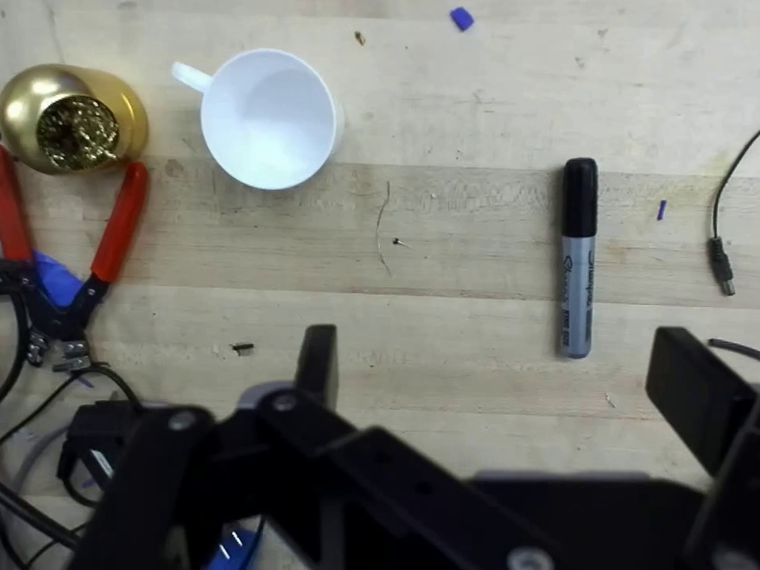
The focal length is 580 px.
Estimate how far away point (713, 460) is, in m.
0.129
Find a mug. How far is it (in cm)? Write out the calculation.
Location: (269, 119)
Opposite edges: (239, 54), (300, 183)
Size in pixels = √((300 - 239)² + (183 - 54)²) = 143 px
Physical size ≈ 7.3 cm
Distance = focal length · physical size / size in pixels = 580 · 7.3 / 143 = 29.6 cm
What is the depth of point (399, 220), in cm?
40.2
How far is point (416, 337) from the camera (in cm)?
42.5
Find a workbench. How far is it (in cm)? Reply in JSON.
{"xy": [431, 341], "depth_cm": 42.5}
